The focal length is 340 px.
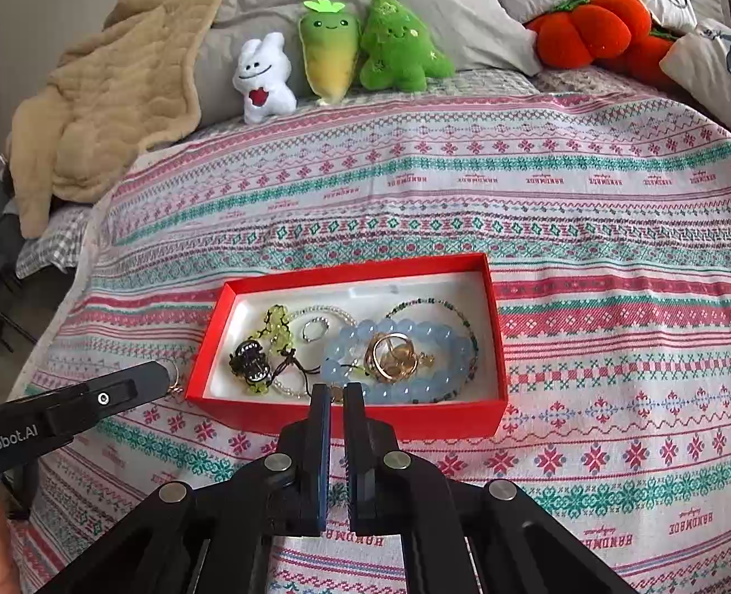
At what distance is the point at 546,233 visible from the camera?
265mm

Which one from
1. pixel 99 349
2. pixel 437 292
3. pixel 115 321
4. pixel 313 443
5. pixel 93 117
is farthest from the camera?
pixel 93 117

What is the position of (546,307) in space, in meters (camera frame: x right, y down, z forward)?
(0.130, 0.007, 0.221)

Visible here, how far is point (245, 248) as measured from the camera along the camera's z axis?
324 millimetres

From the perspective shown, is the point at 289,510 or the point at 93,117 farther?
the point at 93,117

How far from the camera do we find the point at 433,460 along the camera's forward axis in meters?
0.177

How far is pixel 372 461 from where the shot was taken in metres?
0.081

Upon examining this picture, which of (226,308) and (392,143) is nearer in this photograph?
(226,308)

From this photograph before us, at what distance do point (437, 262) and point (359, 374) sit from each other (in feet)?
0.269

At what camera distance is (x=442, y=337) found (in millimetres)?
187

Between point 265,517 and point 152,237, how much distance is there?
502mm

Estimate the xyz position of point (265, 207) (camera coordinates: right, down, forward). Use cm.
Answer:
(-11.8, -10.8, 38.8)

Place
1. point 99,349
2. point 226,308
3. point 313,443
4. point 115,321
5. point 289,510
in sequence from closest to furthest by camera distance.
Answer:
point 289,510 < point 313,443 < point 226,308 < point 99,349 < point 115,321

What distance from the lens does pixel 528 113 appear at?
1.102 feet

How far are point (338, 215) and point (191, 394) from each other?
0.209 metres

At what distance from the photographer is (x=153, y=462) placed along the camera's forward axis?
0.200 metres

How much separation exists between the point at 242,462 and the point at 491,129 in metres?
0.406

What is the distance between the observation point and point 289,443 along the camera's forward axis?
3.53 inches

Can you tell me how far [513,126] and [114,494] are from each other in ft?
1.775

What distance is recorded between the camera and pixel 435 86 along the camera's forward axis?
522mm

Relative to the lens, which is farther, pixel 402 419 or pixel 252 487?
pixel 402 419

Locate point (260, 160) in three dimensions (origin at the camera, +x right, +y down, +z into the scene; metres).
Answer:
(-0.140, -0.188, 0.422)

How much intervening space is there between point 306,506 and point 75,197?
112.8 cm
